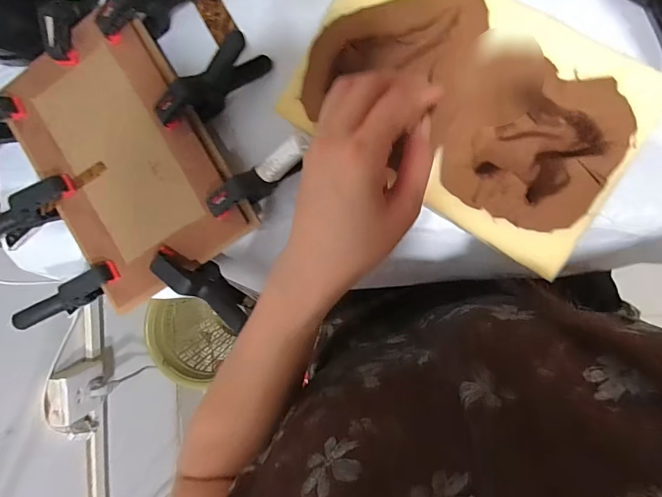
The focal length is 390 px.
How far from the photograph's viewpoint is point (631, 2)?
29.6 cm

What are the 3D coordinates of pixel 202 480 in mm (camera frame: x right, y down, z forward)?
(-99, 180, 317)

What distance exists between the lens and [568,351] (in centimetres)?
21.0

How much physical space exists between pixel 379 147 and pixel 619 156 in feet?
0.614

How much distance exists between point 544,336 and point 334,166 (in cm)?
15.8

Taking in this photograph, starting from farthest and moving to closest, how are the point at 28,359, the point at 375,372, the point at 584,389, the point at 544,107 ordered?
the point at 28,359, the point at 544,107, the point at 375,372, the point at 584,389

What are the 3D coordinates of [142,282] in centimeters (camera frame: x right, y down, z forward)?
(-18.6, 3.2, 39.3)

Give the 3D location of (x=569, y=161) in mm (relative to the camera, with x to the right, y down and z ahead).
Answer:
(175, -64, 272)

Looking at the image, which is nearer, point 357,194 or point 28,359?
point 357,194

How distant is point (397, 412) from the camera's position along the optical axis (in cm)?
22.3

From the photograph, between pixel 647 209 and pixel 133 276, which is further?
pixel 133 276

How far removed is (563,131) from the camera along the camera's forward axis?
0.973ft

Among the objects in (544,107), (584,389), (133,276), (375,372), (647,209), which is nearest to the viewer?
(584,389)

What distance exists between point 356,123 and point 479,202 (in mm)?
127

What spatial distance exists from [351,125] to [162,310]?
34.99 inches

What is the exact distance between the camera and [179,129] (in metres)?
0.351

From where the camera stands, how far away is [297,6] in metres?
0.356

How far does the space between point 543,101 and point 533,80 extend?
0.018 m

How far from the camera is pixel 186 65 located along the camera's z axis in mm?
394

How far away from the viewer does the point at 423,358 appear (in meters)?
0.252

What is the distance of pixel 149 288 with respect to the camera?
40.1 centimetres

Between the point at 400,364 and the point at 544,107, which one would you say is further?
the point at 544,107
